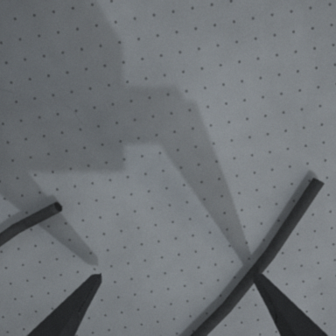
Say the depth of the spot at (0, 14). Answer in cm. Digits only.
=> 12.4
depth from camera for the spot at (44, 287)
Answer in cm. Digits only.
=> 14.2
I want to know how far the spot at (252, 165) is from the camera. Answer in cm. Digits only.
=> 12.9
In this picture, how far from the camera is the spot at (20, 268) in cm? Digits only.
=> 14.1
